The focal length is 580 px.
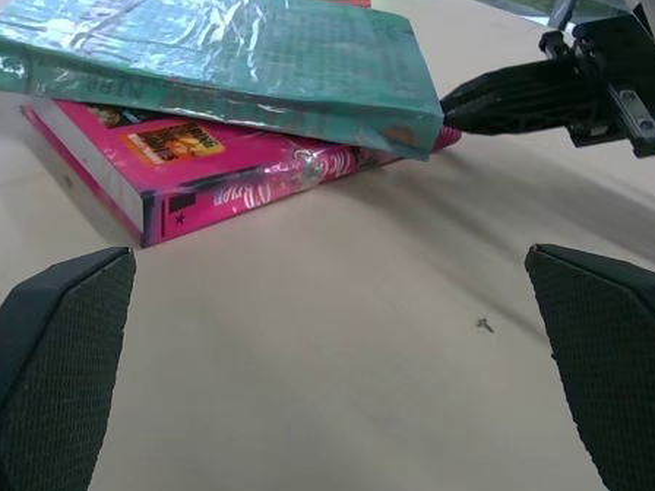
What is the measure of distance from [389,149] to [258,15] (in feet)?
0.488

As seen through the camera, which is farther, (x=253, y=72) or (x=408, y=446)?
(x=253, y=72)

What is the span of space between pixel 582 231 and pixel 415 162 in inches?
4.24

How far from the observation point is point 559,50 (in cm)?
33.3

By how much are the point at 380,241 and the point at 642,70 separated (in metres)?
0.153

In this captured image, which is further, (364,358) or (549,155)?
(549,155)

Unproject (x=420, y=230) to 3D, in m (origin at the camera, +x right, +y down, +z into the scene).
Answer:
(0.051, -0.009, 0.324)

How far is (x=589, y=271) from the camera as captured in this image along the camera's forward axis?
8.9 centimetres

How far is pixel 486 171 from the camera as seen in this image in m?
0.389

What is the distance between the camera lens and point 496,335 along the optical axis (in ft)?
0.867

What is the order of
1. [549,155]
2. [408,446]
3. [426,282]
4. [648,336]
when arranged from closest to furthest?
[648,336] < [408,446] < [426,282] < [549,155]

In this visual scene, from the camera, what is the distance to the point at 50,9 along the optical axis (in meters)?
0.320

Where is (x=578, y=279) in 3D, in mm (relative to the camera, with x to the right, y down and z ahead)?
(38, 5, 91)

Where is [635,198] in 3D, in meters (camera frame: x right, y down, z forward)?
(0.205, -0.032, 0.398)

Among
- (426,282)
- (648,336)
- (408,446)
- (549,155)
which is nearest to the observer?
(648,336)

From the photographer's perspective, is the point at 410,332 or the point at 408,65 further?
the point at 408,65

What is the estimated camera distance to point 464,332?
0.262m

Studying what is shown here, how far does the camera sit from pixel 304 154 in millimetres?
313

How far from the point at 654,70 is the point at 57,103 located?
303 millimetres

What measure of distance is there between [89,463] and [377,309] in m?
0.194

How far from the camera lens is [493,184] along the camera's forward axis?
37.8 centimetres

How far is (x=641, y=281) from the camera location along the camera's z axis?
3.18 inches
